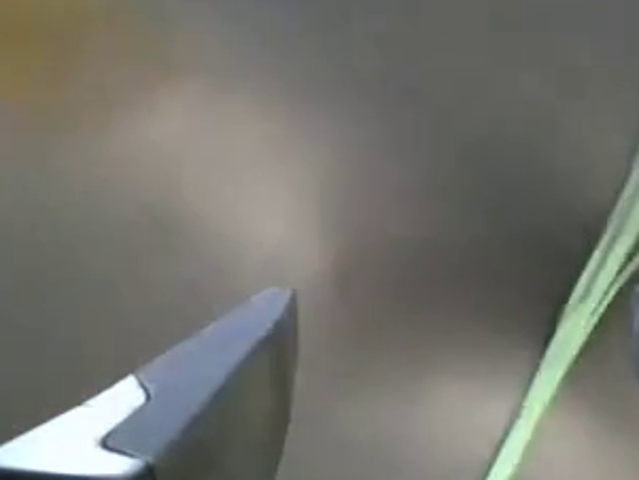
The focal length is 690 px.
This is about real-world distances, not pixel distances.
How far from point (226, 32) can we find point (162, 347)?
0.298 ft

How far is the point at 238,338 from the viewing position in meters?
0.087

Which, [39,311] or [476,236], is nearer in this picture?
[476,236]

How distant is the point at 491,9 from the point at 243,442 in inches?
5.24

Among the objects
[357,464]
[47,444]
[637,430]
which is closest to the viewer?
[47,444]

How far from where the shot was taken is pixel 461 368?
7.27 inches

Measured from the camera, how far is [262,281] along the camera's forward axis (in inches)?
7.72

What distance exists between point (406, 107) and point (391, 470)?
0.325 feet

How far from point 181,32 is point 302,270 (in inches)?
2.96

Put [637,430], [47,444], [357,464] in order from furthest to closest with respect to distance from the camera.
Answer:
[357,464] > [637,430] > [47,444]

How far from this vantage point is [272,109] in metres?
0.192

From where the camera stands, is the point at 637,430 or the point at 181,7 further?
the point at 181,7

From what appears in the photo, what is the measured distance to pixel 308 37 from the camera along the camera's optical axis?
18.8cm

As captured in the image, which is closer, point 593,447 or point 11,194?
point 593,447

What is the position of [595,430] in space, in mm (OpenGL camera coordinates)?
(72, -50, -175)

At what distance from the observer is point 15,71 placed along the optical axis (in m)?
0.216

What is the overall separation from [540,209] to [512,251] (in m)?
0.013

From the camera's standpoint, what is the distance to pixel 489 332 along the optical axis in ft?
0.596

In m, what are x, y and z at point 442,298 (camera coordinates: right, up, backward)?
(0.034, -0.016, -0.185)

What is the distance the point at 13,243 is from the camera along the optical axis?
221 millimetres

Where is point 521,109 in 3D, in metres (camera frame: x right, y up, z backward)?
(0.052, 0.034, -0.172)

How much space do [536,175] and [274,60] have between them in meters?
0.078

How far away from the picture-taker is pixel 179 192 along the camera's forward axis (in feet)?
0.668
